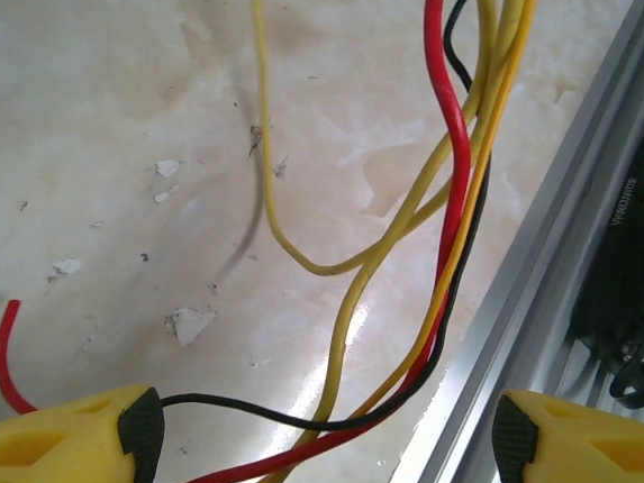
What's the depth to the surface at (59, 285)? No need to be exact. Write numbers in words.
Fourteen centimetres.

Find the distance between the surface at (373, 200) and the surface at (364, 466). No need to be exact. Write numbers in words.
Eleven centimetres.

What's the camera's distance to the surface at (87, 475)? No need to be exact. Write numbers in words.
Seven centimetres.

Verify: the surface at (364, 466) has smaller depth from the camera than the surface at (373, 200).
Yes.

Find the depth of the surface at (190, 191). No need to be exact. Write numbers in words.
Sixteen centimetres.

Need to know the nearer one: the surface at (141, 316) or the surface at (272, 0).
The surface at (141, 316).

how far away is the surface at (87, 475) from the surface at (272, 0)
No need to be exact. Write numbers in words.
Nineteen centimetres.

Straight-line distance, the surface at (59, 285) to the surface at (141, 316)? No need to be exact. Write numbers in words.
Three centimetres.

